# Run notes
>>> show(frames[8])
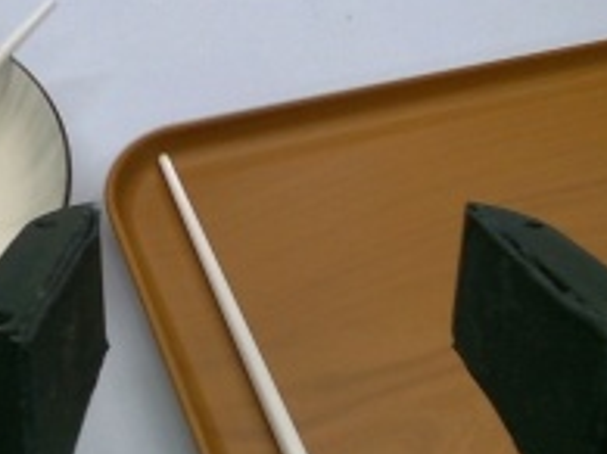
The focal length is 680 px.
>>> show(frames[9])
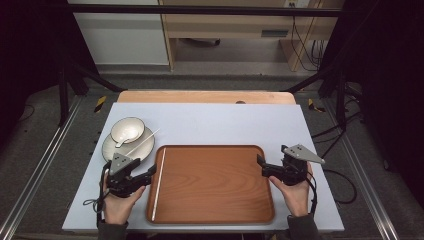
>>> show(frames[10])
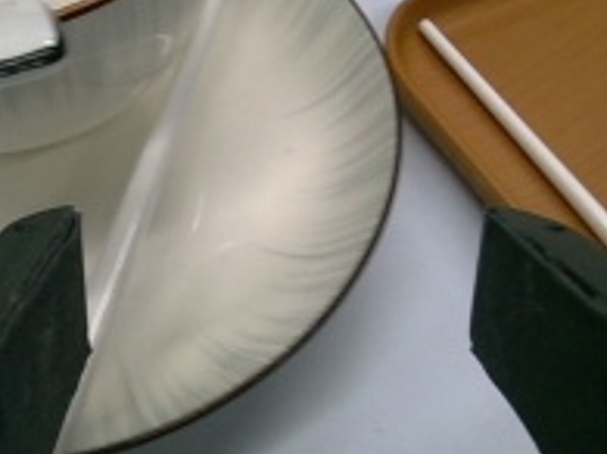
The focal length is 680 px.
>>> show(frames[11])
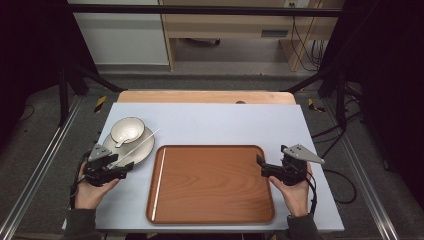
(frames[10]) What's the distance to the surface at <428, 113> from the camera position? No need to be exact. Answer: about 20 cm
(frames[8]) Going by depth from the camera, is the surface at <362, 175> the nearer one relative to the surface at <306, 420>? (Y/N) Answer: N
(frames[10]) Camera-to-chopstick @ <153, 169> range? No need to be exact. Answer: about 18 cm
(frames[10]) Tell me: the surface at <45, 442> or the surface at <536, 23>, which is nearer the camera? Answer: the surface at <45, 442>
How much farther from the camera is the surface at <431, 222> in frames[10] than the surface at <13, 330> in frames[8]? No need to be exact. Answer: 12 cm
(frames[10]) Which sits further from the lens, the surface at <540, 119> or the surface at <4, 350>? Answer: the surface at <540, 119>
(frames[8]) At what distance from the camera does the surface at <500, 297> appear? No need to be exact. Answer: about 10 cm
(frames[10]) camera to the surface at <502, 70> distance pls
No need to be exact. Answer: about 22 cm
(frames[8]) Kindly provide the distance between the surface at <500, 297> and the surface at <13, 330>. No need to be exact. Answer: about 6 cm
